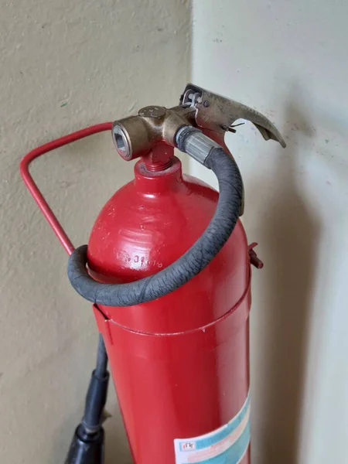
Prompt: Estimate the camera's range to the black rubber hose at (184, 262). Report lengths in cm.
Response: about 60 cm

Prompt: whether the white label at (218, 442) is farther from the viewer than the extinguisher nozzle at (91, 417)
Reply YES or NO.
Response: NO

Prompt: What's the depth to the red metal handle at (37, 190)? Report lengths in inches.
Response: about 30 in

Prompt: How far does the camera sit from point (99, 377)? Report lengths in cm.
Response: about 92 cm

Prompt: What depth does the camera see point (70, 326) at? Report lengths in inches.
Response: about 37 in

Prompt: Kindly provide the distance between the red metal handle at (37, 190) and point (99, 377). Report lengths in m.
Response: about 0.28 m

